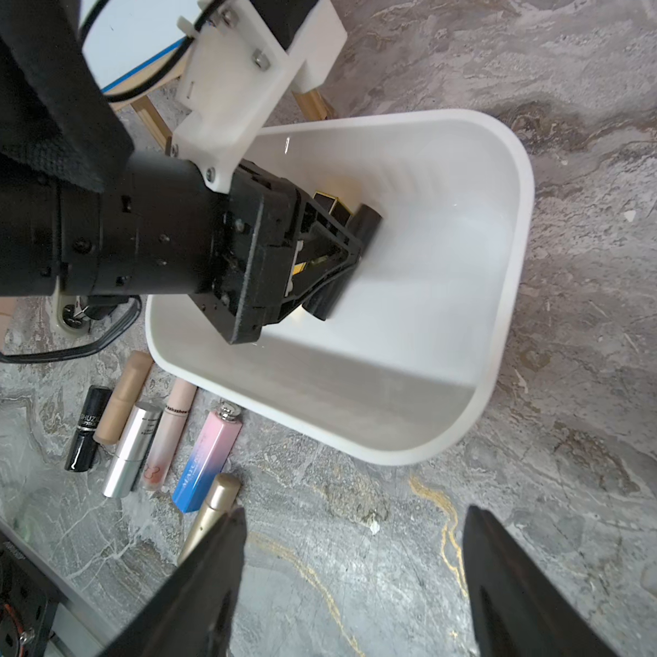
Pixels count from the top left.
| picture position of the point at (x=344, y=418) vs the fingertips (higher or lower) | higher |
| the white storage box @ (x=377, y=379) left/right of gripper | right |
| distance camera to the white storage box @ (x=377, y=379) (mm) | 240 |
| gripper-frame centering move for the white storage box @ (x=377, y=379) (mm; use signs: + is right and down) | [10, 50] |
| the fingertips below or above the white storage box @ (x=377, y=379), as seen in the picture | below |
